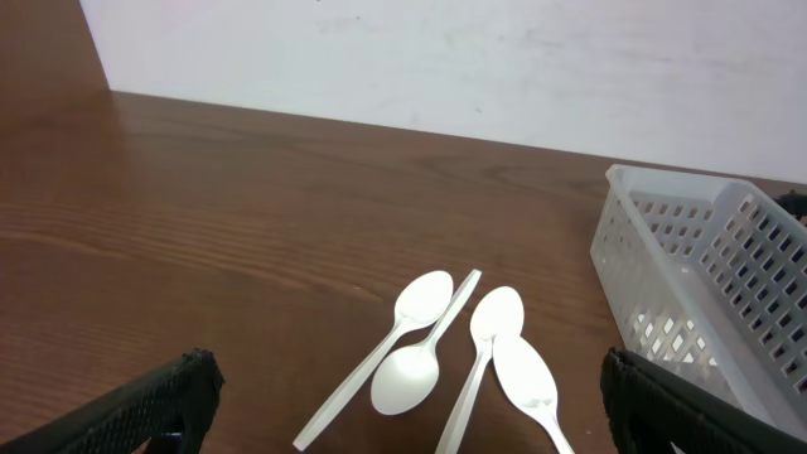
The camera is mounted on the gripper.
Seen from the gripper's frame, the fingertips reach the white utensil handle at <460, 414> by moving 3.5 centimetres right, 14.6 centimetres down and 10.8 centimetres forward.
Along where the gripper points, the separation between its tips and the white plastic spoon at <522, 371> is 13.5 centimetres.
The off-center distance of the white plastic spoon at <522, 371> from the gripper centerline is 8.0 centimetres right.
